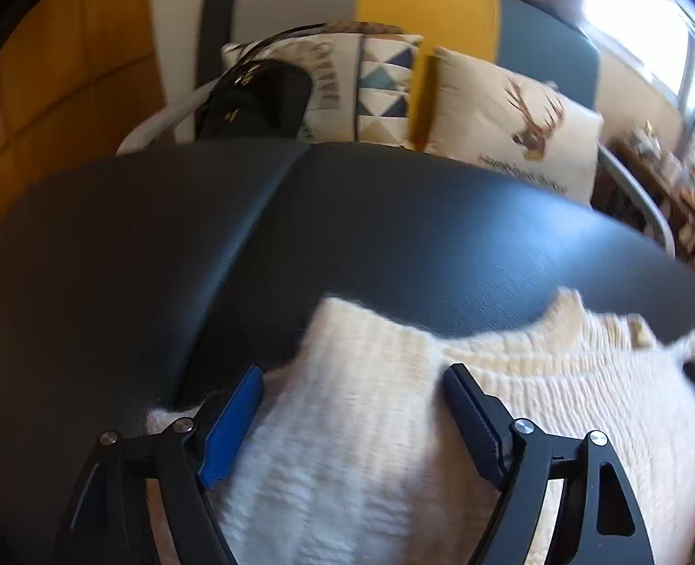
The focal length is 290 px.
When the spot at pixel x=482, y=102 and the spot at pixel x=305, y=388 are compared by distance to the camera, the closer is the spot at pixel x=305, y=388.
The distance from the camera to the spot at pixel x=506, y=93 comes out to 485mm.
From the lens, the spot at pixel x=270, y=245 is about 202mm away.
The spot at pixel x=361, y=416 is at a depth of 106mm.
The depth of the spot at pixel x=227, y=135 is 535mm.
